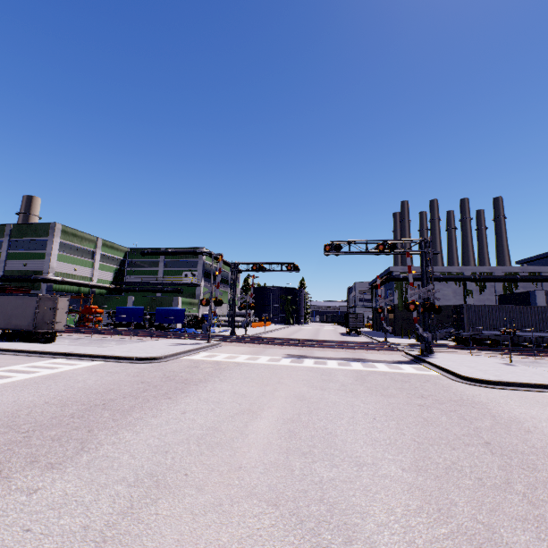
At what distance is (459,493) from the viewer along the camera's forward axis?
4.62 meters

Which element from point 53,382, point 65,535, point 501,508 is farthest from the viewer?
point 53,382

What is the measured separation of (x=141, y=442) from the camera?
5952 mm

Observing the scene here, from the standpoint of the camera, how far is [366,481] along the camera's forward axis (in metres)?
4.87

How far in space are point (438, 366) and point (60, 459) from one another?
17252 millimetres

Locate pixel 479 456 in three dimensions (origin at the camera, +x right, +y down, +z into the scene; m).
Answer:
(4.22, 3.76, 5.95)

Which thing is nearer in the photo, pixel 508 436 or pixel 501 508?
pixel 501 508

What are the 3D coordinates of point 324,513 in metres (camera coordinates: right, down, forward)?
(0.70, 3.37, 4.03)

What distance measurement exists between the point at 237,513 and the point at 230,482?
0.76 meters

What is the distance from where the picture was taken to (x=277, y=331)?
5217 centimetres

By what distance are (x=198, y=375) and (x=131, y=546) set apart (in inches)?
373

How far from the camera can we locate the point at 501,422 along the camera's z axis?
804cm

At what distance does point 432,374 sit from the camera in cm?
1497

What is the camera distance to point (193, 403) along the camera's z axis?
8.68 metres

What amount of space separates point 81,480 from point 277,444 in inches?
139

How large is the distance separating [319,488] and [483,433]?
520 centimetres

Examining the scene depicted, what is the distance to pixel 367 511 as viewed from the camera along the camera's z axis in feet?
13.5

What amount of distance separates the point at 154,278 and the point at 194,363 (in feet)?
144

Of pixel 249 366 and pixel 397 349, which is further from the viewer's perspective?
pixel 397 349

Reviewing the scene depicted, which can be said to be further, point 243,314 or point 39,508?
point 243,314

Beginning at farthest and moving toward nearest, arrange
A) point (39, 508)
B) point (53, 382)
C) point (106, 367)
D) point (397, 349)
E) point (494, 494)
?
point (397, 349) → point (106, 367) → point (53, 382) → point (494, 494) → point (39, 508)

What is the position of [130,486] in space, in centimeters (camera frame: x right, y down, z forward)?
(-224, 334, 445)

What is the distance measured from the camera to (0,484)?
436cm
